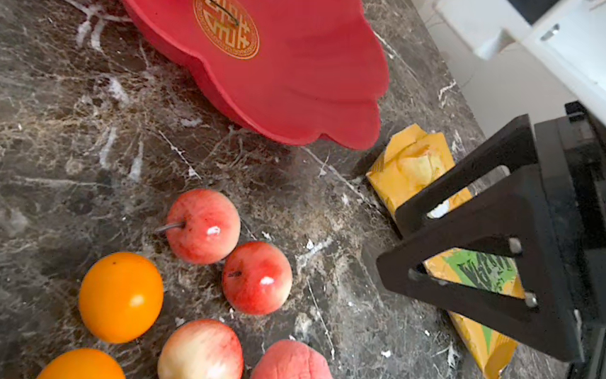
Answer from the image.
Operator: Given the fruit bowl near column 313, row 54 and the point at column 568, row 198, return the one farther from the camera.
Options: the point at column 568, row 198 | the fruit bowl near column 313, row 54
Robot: the fruit bowl near column 313, row 54
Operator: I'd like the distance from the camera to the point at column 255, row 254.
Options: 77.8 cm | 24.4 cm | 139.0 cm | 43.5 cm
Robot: 24.4 cm
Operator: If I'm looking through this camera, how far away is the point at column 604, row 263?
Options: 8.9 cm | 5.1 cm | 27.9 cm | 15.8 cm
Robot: 15.8 cm
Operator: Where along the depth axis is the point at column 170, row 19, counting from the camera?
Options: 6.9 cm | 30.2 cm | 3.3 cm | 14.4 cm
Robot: 30.2 cm
